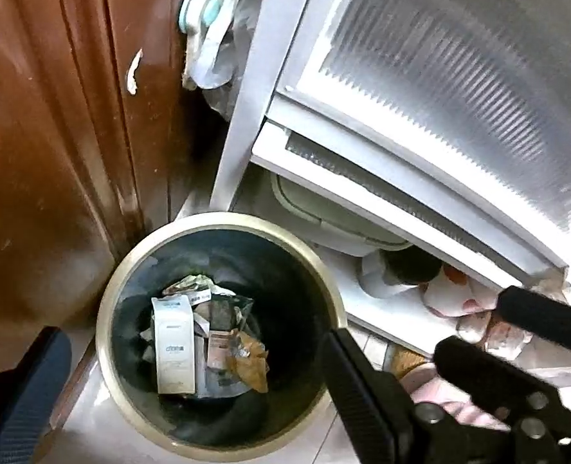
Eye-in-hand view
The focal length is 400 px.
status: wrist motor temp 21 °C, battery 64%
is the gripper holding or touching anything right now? Nothing that I can see
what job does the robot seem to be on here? It looks like it's dropping trash into a bin or picking something out of it.
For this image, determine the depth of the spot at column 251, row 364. 0.462 meters
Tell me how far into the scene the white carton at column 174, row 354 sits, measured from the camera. 0.468 meters
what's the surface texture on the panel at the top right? It's a translucent panel with fine ribbed lines.
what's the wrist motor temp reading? 21 °C
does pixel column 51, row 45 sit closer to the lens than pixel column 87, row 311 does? yes
